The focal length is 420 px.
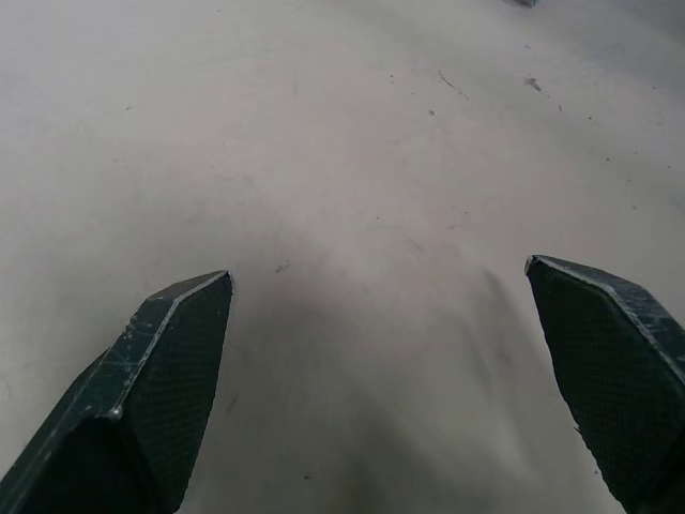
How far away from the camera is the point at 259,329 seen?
0.344 feet

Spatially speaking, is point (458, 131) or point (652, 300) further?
point (458, 131)

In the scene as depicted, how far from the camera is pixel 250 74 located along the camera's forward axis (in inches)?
6.31

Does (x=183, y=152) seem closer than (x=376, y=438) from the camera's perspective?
No

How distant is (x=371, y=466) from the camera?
9.0 cm

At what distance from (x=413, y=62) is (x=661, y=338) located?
149 mm

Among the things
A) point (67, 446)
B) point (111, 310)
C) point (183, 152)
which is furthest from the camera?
point (183, 152)

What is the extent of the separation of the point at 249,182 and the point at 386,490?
0.304 ft

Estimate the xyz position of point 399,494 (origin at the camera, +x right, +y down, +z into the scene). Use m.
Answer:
(0.012, 0.050, 0.088)

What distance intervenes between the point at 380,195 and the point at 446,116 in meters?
0.050

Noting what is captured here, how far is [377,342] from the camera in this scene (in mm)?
106

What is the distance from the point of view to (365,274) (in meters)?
0.117

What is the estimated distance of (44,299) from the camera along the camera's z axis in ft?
0.342

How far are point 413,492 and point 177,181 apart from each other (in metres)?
0.106

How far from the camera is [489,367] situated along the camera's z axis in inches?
4.11

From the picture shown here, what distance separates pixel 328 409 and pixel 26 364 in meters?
0.070

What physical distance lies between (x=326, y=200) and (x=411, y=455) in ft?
0.245

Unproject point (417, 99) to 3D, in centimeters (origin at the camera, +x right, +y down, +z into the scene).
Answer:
(2.9, -6.2, 16.2)

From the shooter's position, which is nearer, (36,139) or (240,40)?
(36,139)

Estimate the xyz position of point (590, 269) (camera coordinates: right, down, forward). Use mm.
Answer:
(51, 2, 86)

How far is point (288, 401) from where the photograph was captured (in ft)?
0.314

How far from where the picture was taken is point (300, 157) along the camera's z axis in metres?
0.139

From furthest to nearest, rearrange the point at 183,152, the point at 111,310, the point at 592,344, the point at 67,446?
the point at 183,152 → the point at 111,310 → the point at 592,344 → the point at 67,446
